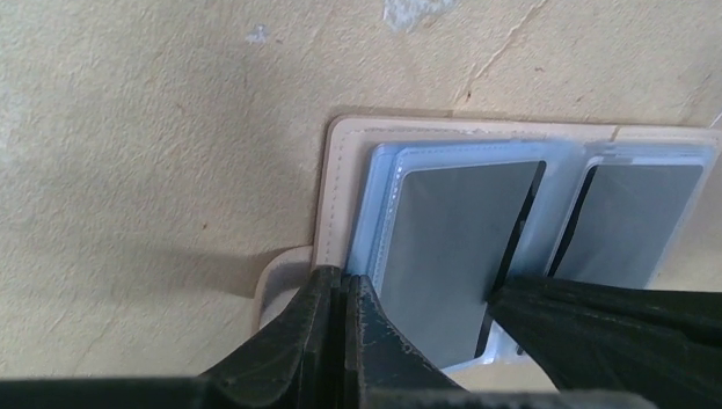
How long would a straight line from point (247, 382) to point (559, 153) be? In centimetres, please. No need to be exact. 13 centimetres
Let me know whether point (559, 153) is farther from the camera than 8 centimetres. Yes
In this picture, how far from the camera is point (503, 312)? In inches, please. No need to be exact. 7 inches
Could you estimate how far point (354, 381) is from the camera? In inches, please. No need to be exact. 3 inches
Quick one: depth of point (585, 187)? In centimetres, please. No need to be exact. 18 centimetres
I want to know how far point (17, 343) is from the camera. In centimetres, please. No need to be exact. 13 centimetres
